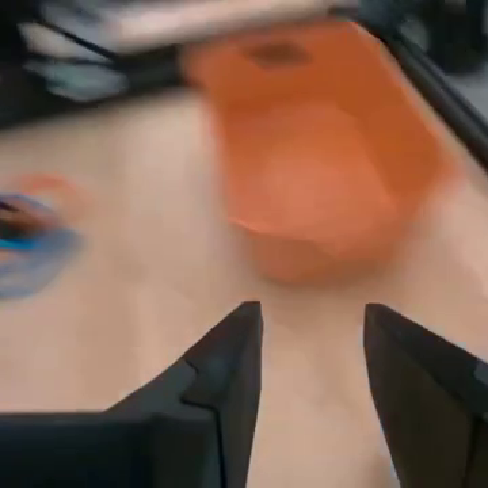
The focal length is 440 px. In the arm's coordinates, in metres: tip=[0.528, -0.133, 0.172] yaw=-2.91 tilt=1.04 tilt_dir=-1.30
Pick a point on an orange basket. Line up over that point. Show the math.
Orange basket: at (335, 155)
Going straight down, the gripper lands at: (313, 476)
Error right in the picture ~ 0.034 m
Error up in the picture ~ 0.254 m
Picture right, in the arm's axes = (cos(yaw), sin(yaw)) = (cos(-2.91), sin(-2.91)) = (-0.973, -0.230)
Picture up, in the arm's axes = (-sin(yaw), cos(yaw)) = (0.230, -0.973)
Move = error right * picture right + error up * picture up = 0.034 * (-0.973, -0.230) + 0.254 * (0.230, -0.973) = (0.025, -0.255) m
New position = tip + move = (0.528, -0.133) + (0.025, -0.255) = (0.553, -0.388) m
Distance to move = sqrt(0.025**2 + (-0.255)**2) = 0.256 m
Lined up to begin with (within 0.02 m)? 0.256 >= 0.02, so no
